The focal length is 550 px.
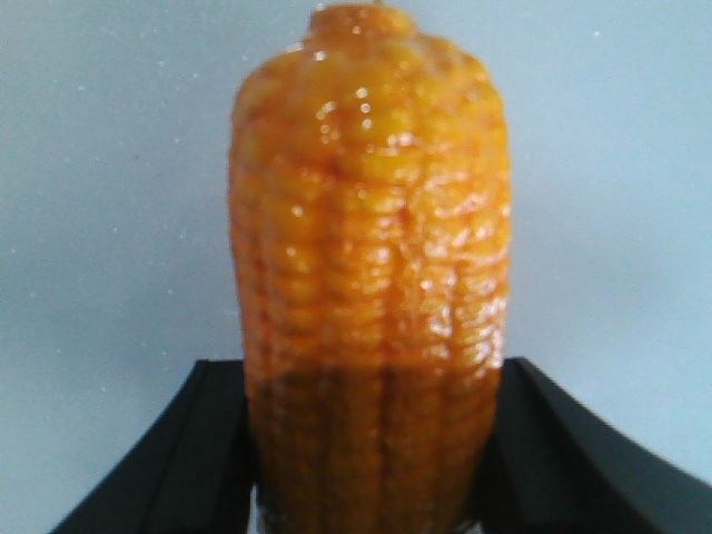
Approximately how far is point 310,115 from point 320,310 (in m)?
0.028

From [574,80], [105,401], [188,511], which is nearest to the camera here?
[188,511]

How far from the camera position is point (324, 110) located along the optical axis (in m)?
0.075

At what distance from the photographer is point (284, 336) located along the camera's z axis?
0.269 feet

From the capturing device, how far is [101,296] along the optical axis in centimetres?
14.1

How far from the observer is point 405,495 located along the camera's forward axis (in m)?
0.086

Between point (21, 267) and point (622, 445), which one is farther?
point (21, 267)

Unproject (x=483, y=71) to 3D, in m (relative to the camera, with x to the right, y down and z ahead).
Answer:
(0.020, -0.029, 0.086)

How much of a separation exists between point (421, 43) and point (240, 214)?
37 millimetres

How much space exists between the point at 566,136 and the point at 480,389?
0.071 meters

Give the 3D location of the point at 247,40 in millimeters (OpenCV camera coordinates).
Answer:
(-24, -50, 129)

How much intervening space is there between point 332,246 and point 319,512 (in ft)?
0.141

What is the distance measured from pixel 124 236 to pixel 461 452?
9.7 centimetres

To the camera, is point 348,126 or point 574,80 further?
point 574,80

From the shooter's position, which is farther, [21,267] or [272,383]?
[21,267]

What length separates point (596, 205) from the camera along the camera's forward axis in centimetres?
13.2

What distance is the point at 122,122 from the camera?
133 mm

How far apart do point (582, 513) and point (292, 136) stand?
0.065 metres

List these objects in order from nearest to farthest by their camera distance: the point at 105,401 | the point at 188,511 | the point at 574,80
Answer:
1. the point at 188,511
2. the point at 574,80
3. the point at 105,401

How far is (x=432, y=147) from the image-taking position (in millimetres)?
76

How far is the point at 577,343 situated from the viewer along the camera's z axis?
0.457 ft

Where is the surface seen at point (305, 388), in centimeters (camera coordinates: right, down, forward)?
(-0.7, 2.0, 8.3)

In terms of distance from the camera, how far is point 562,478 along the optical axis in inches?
3.14
